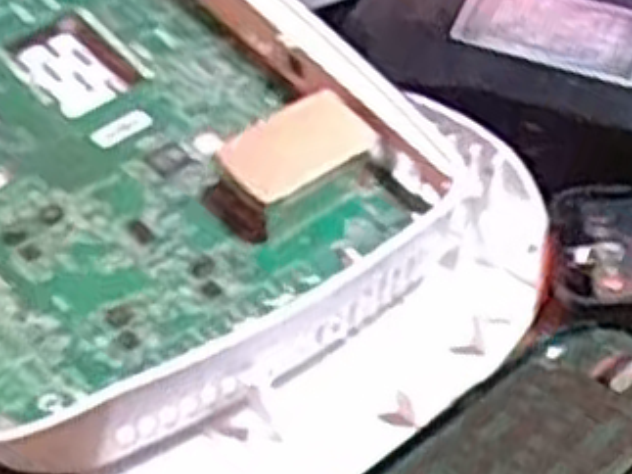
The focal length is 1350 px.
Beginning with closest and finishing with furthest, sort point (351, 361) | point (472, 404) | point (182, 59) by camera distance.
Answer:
point (472, 404), point (351, 361), point (182, 59)

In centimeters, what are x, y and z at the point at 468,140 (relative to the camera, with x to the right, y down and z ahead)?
(4.1, -2.6, 35.9)

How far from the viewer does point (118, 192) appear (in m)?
0.360

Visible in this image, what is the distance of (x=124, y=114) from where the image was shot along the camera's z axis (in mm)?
379

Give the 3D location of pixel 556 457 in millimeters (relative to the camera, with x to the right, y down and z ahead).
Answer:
(52, 48, 290)

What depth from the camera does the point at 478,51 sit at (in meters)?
0.363

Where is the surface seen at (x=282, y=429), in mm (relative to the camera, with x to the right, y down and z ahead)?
(-8, 46, 323)

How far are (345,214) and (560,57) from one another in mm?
71

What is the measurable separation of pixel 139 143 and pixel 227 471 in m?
0.099

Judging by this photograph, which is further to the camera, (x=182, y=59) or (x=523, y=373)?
(x=182, y=59)

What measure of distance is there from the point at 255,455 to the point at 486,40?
0.127m

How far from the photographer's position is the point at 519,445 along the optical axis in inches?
11.60

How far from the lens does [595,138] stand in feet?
1.144

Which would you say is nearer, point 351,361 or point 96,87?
point 351,361

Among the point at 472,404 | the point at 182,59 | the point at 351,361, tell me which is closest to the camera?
the point at 472,404

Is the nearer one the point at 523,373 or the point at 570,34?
the point at 523,373

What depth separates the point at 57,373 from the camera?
1.070ft

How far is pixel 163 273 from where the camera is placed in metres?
0.343

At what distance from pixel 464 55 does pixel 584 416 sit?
0.113 meters

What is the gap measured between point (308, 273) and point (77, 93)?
99 mm

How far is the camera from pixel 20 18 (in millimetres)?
406

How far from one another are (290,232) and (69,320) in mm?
58

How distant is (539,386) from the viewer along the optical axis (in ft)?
1.006
